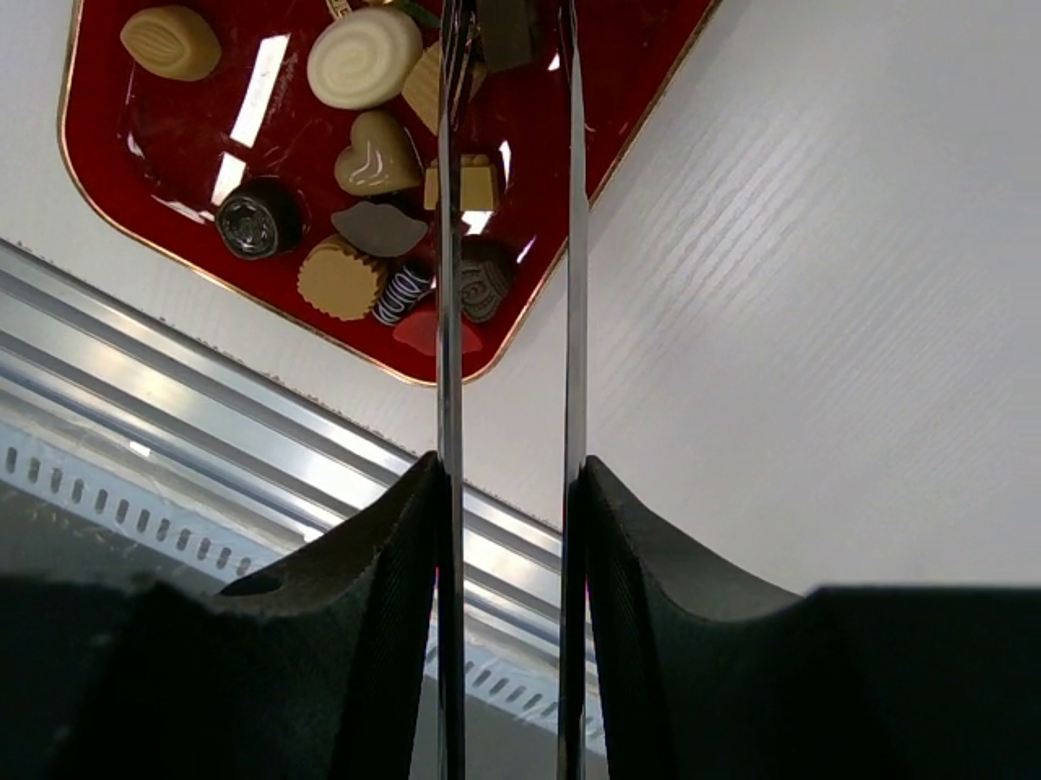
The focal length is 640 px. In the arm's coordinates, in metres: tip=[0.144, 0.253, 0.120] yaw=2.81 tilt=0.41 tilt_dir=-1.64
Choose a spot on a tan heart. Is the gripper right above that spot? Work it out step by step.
Tan heart: pixel (378, 163)
Spot straight below the gripper: (548, 308)
Error right in the picture ≈ -0.057 m
Error up in the picture ≈ 0.054 m
Picture right, in the arm's axes = (cos(yaw), sin(yaw)) = (cos(2.81), sin(2.81)) = (-0.946, 0.326)
Picture up, in the arm's axes = (-sin(yaw), cos(yaw)) = (-0.326, -0.946)
Move = error right · picture right + error up · picture up = -0.057 · (-0.946, 0.326) + 0.054 · (-0.326, -0.946) = (0.036, -0.070) m
Goal = tip + move = (0.144, 0.253) + (0.036, -0.070) = (0.180, 0.183) m
Distance to move = √(0.036² + (-0.070)²) = 0.079 m
Lined up (within 0.02 m)? 0.079 ≥ 0.02, so no
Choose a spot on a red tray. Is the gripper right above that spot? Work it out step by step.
Red tray: pixel (147, 145)
Spot straight below the gripper: (548, 308)
Error right in the picture ≈ -0.145 m
Error up in the picture ≈ 0.059 m
Picture right, in the arm's axes = (cos(yaw), sin(yaw)) = (cos(2.81), sin(2.81)) = (-0.946, 0.326)
Picture up, in the arm's axes = (-sin(yaw), cos(yaw)) = (-0.326, -0.946)
Move = error right · picture right + error up · picture up = -0.145 · (-0.946, 0.326) + 0.059 · (-0.326, -0.946) = (0.118, -0.103) m
Goal = tip + move = (0.144, 0.253) + (0.118, -0.103) = (0.262, 0.150) m
Distance to move = √(0.118² + (-0.103)²) = 0.157 m
Lined up (within 0.02 m)? 0.157 ≥ 0.02, so no
